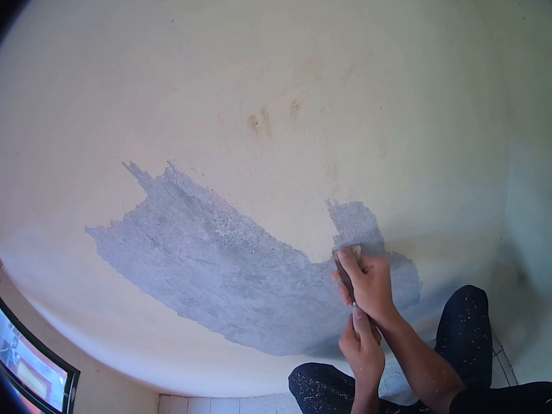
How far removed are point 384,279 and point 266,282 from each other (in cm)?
20.9

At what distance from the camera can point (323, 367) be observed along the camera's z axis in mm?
512

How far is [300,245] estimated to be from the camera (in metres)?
0.341

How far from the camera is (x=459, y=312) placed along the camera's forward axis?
1.129 ft

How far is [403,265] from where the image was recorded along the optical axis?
0.387 metres

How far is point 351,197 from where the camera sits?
29.6 cm

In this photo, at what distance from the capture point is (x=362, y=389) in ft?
0.780

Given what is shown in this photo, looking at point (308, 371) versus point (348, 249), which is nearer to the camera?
point (348, 249)

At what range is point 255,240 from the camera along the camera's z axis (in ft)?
1.096

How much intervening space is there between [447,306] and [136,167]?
2.495 feet

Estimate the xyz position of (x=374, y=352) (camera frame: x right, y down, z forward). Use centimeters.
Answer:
(14.5, 22.2, 25.0)

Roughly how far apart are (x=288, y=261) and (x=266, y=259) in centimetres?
3.7

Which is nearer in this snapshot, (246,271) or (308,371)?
(246,271)

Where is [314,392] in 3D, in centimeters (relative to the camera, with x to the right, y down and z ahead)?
(9.2, 51.1, 42.6)

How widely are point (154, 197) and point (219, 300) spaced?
255 millimetres

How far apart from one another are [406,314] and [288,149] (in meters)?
0.602

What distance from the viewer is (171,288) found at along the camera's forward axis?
39.9cm

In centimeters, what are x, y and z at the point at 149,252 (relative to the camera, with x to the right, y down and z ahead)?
(-23.4, 8.3, 34.5)

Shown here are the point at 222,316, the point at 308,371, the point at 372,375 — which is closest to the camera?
the point at 372,375

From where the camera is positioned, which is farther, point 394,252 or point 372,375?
point 394,252

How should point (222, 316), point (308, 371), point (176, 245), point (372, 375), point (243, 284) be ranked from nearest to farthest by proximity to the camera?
point (372, 375), point (176, 245), point (243, 284), point (222, 316), point (308, 371)

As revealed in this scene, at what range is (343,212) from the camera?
0.310 m

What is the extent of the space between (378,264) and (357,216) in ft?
0.280
